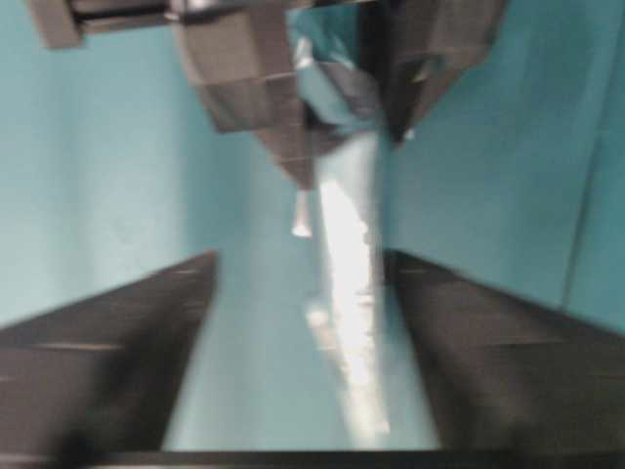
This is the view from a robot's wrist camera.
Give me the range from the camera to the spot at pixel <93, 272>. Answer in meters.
I'd say 0.313 m.
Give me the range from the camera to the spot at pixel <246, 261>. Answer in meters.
I'd say 0.309 m.
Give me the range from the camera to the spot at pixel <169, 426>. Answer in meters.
I'd say 0.128 m.
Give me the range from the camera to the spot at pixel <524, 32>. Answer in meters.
I'd say 0.257 m.
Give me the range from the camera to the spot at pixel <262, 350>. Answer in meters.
I'd say 0.333 m.
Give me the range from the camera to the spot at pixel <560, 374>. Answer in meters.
I'd say 0.081 m.
